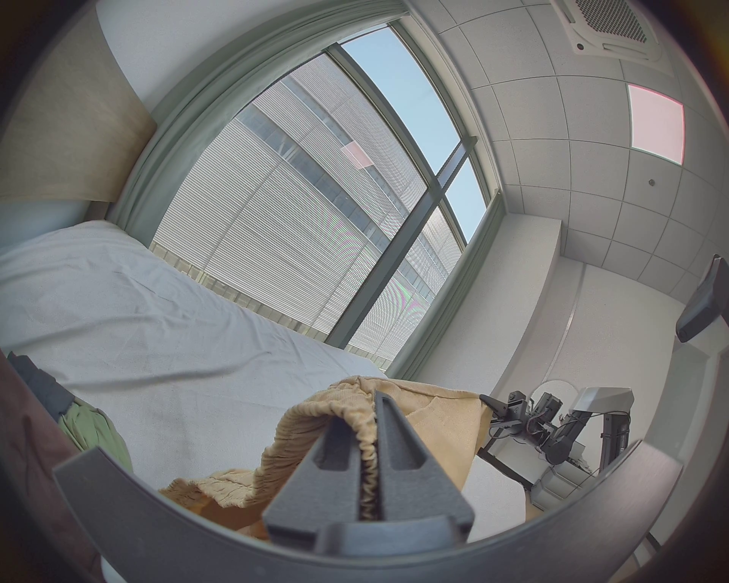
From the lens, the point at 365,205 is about 1.39 m away.
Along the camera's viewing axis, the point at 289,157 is 0.99 m out.
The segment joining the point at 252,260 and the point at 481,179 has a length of 2.68 m.
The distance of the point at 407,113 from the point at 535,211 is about 2.00 m.
